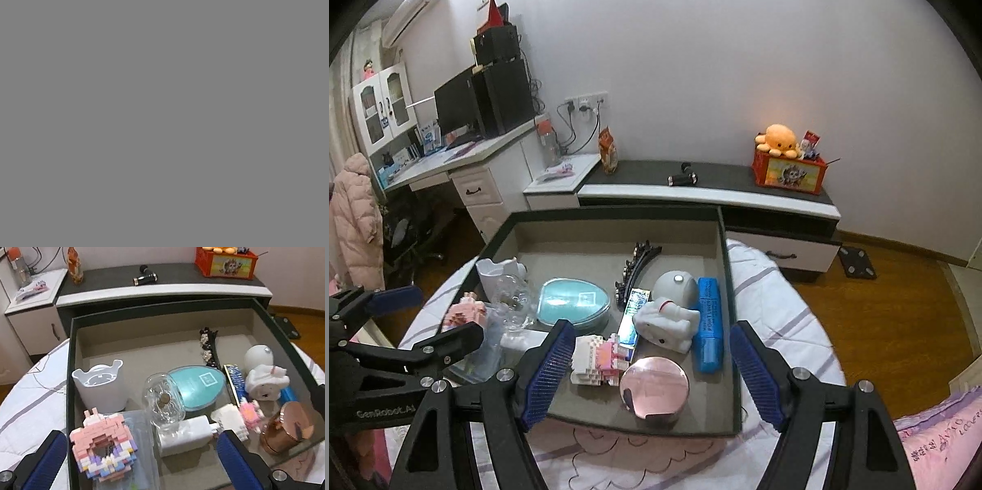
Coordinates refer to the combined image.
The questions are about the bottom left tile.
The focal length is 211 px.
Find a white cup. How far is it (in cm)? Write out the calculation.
Pixel: (101, 386)
Opposite edges: (79, 395), (125, 383)
Span in pixels = sqrt((125 - 79)**2 + (395 - 383)**2) = 48 px
Physical span ~ 4.9 cm
Distance from the camera = focal length * physical span / span in pixels = 211 * 4.9 / 48 = 21.5 cm
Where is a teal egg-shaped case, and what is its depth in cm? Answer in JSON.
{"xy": [196, 386], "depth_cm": 22.0}
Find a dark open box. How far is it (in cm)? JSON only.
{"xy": [73, 365], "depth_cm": 23.3}
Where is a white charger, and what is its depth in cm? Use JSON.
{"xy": [185, 437], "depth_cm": 18.1}
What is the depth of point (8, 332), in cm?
96.6
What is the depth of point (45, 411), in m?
0.249
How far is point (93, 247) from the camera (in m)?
1.053
